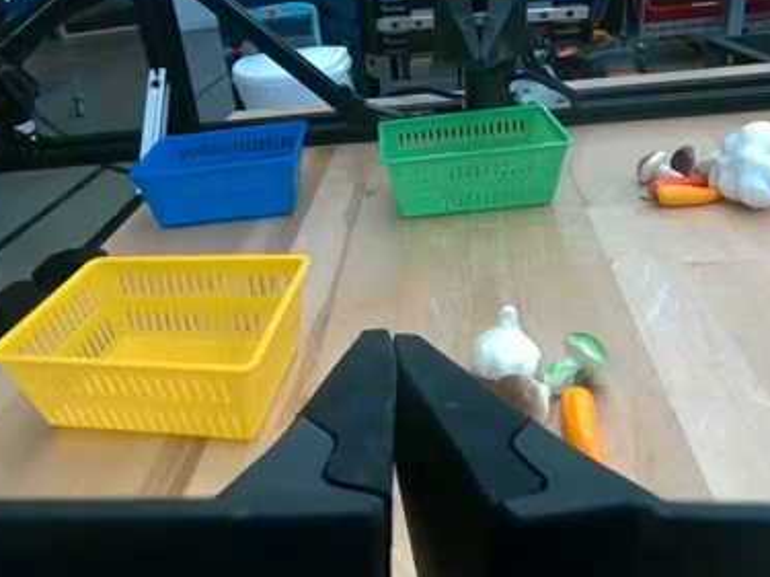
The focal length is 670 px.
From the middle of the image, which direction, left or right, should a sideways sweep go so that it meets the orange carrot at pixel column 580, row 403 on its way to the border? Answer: right
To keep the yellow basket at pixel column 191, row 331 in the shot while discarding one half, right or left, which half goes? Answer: right
